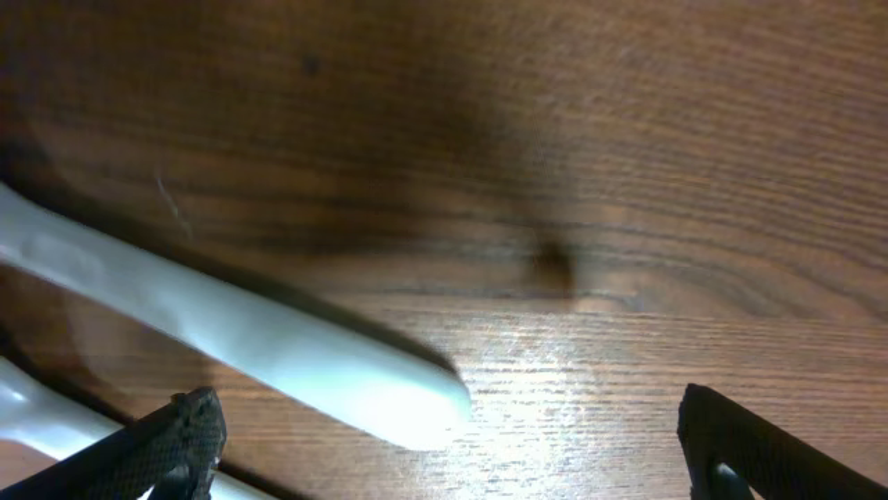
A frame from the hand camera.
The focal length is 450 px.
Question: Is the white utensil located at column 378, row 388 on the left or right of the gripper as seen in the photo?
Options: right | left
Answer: left

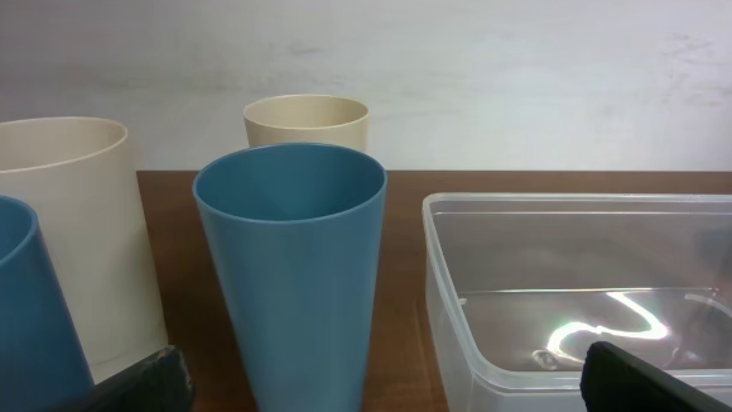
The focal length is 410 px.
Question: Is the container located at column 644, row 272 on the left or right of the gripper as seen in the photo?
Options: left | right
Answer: right

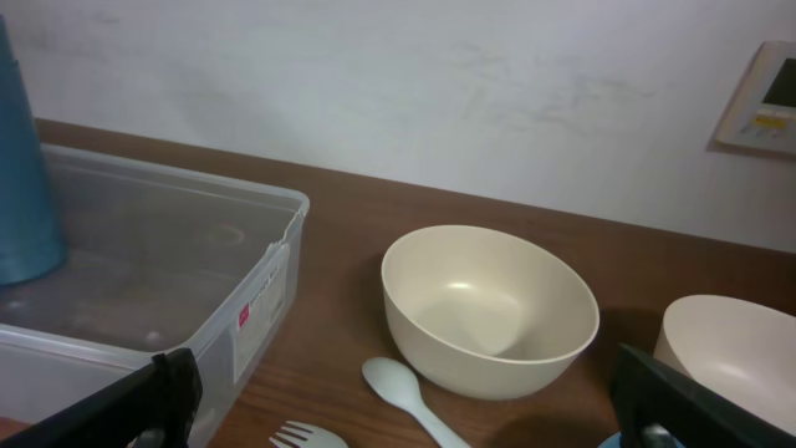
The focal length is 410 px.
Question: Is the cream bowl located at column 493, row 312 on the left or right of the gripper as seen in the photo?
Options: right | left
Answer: right

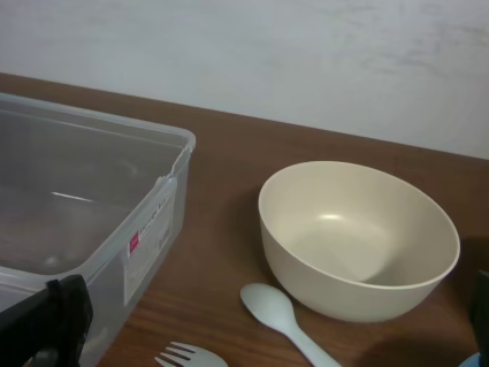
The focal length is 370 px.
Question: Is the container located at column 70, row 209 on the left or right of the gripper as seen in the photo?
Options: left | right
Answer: left

